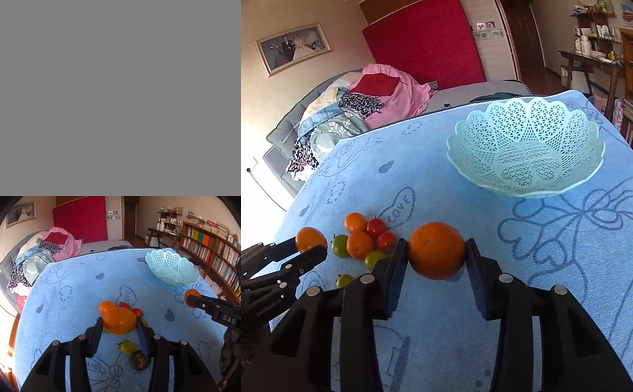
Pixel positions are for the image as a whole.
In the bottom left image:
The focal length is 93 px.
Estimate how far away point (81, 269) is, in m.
0.34
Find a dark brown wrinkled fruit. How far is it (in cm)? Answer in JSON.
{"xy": [140, 361], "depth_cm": 12.7}
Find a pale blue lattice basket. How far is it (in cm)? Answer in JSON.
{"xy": [171, 268], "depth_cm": 34.5}
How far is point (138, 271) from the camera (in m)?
0.34
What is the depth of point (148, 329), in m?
0.08
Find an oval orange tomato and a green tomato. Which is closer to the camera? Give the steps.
Oval orange tomato: at (119, 321), depth ≈ 10.6 cm
Green tomato: at (127, 346), depth ≈ 14.9 cm
Compare the depths: 10.6 < 14.9
Closer: oval orange tomato
